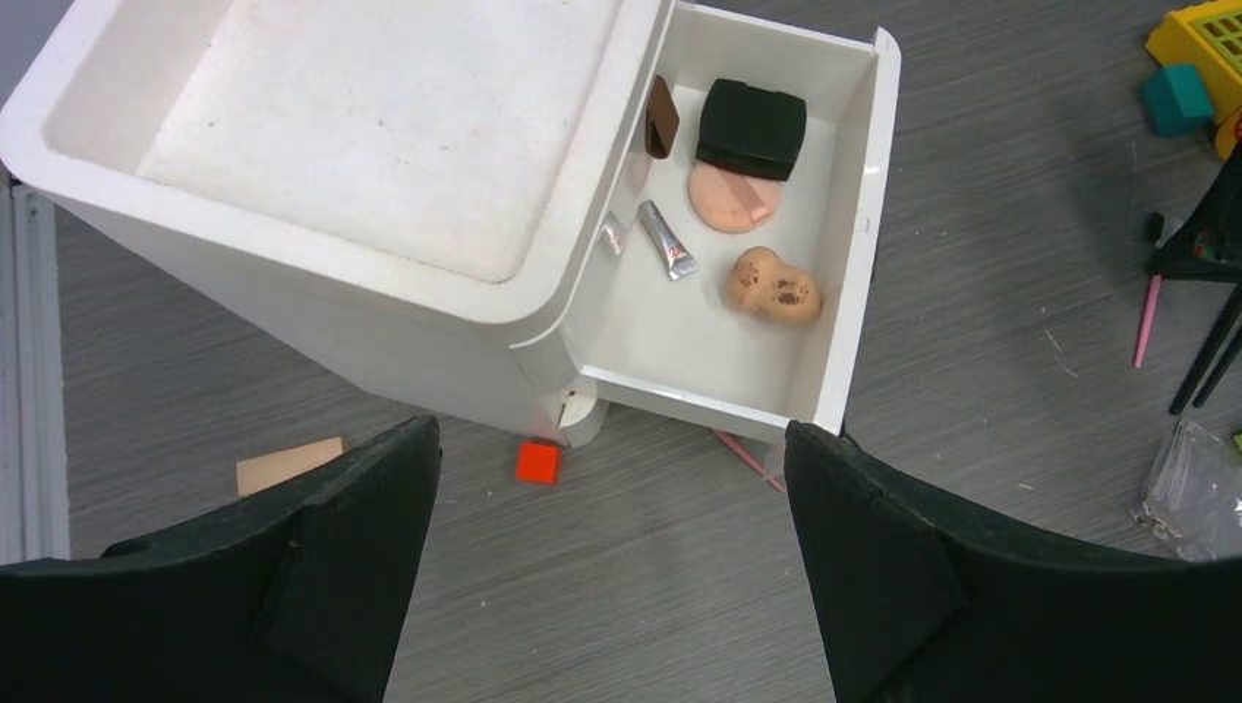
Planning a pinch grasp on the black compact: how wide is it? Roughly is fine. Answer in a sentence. That'd be about 65 mm.
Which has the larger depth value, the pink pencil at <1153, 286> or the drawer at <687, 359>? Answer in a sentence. The pink pencil is farther.
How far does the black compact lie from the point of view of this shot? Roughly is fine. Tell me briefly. Somewhere near 398 mm.
